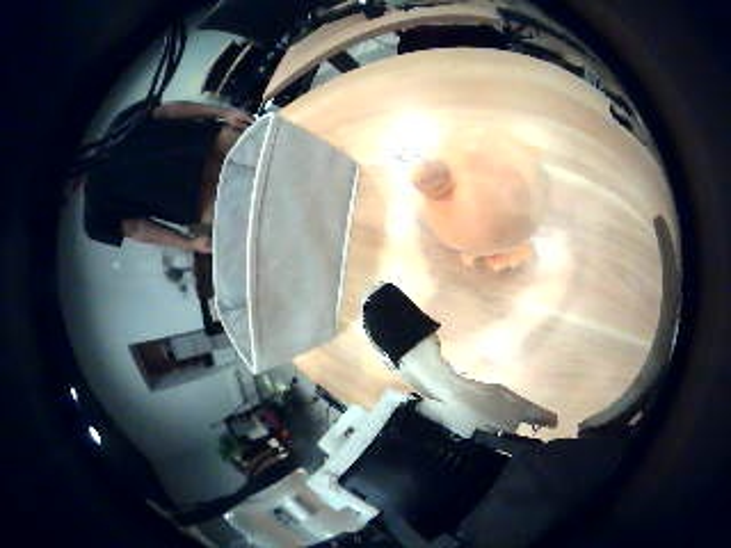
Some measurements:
How far away from the viewer does the spot at <247, 382> sit?
Seen from the camera, the spot at <247, 382> lies at a depth of 276.6cm.

How far away from the viewer does the spot at <346, 151> sit?
Seen from the camera, the spot at <346, 151> lies at a depth of 27.2cm.

How far away from the viewer does the spot at <444, 133> sit?
Seen from the camera, the spot at <444, 133> lies at a depth of 17.9cm.

How far away from the viewer does the spot at <247, 341> sit?
Seen from the camera, the spot at <247, 341> lies at a depth of 25.3cm.

How far away from the viewer does the spot at <387, 199> sit?
Seen from the camera, the spot at <387, 199> lies at a depth of 23.6cm.

How far away from the viewer does the spot at <320, 421> sit?
Seen from the camera, the spot at <320, 421> lies at a depth of 174.3cm.

What's the distance from my viewpoint to the spot at <218, 204>?
In camera coordinates, the spot at <218, 204> has a depth of 26.2cm.

